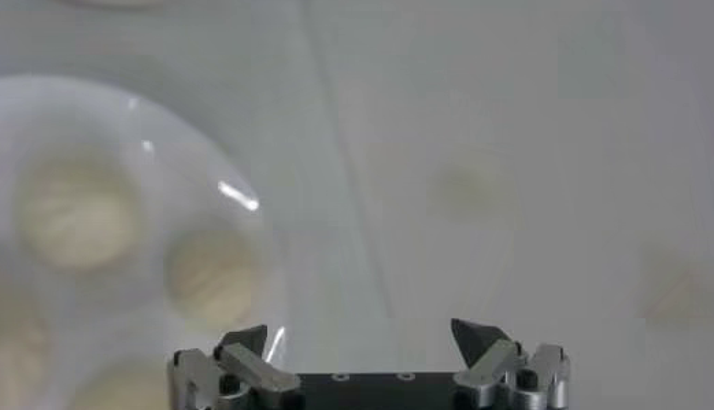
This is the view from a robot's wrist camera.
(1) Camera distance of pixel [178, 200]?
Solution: 14.9 inches
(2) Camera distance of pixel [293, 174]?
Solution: 20.2 inches
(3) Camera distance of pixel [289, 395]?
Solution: 5.6 inches
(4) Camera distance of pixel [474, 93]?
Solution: 19.8 inches
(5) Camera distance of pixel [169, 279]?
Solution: 14.1 inches
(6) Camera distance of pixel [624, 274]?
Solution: 17.2 inches
